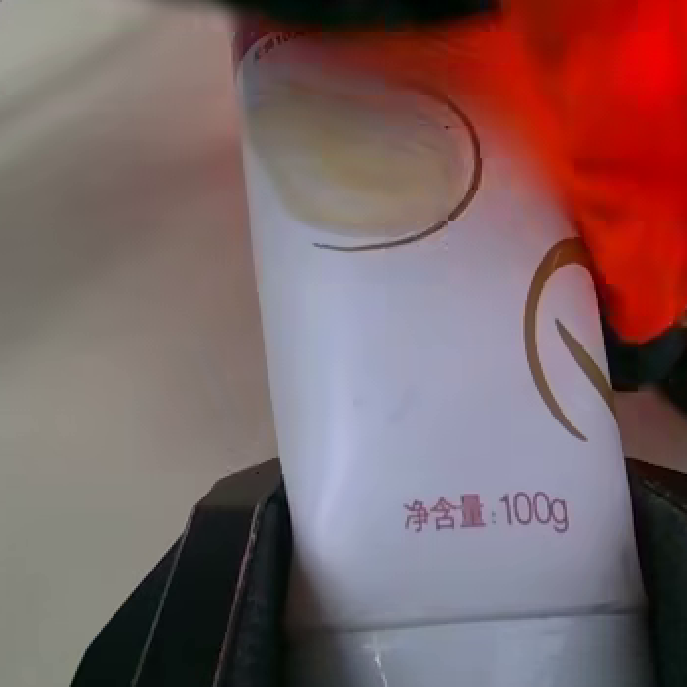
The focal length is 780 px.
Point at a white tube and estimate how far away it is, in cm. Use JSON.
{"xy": [470, 624], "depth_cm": 7.2}
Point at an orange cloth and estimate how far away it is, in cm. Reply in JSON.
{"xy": [682, 164], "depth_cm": 9.0}
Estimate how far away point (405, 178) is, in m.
0.090
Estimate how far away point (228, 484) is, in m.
0.089
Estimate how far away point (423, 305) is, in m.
0.084
